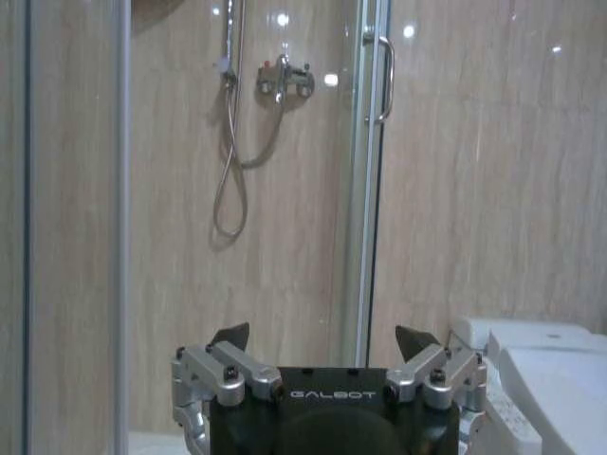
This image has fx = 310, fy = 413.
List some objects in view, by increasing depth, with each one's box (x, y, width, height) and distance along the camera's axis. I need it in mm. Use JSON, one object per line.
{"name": "glass shower door", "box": [337, 0, 58, 367], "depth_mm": 744}
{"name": "chrome door handle", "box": [363, 32, 32, 92], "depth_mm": 756}
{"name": "white toilet", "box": [450, 318, 157, 137], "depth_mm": 806}
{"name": "chrome shower faucet", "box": [257, 54, 58, 50], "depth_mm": 1086}
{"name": "metal shower hose", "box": [213, 80, 72, 160], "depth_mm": 1130}

